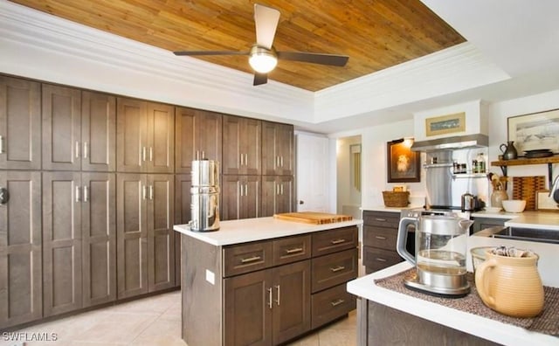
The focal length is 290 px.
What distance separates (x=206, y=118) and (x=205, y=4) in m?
1.65

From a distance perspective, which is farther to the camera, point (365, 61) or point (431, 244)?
point (365, 61)

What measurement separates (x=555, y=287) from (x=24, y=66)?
3.70 m

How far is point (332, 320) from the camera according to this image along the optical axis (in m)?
2.57

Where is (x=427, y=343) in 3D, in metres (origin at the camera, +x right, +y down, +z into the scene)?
(0.44, 0.51, 0.86)

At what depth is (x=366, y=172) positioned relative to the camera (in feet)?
16.9

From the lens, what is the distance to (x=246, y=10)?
2352 millimetres

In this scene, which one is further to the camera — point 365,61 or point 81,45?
point 365,61

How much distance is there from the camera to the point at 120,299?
10.1 feet

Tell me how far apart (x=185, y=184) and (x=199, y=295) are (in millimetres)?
1777

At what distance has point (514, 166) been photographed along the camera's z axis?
3.39 meters

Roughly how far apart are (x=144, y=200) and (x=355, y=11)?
2846 mm

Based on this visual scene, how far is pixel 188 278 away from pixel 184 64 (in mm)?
2335

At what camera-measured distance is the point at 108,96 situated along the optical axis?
10.0ft

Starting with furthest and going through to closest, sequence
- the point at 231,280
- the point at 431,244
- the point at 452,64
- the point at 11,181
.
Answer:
the point at 452,64 → the point at 11,181 → the point at 231,280 → the point at 431,244

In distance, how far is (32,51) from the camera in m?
2.51

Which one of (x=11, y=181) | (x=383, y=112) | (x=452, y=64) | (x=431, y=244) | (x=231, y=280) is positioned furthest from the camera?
(x=383, y=112)

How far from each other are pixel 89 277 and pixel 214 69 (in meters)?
2.63

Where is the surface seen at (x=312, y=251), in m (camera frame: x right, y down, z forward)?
(0.27, 0.64, 2.38)

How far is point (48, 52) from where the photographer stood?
2.58m

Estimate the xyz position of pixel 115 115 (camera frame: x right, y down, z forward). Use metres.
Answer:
(-1.75, -0.61, 3.10)

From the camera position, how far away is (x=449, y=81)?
10.3ft

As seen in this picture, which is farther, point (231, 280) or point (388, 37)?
point (388, 37)
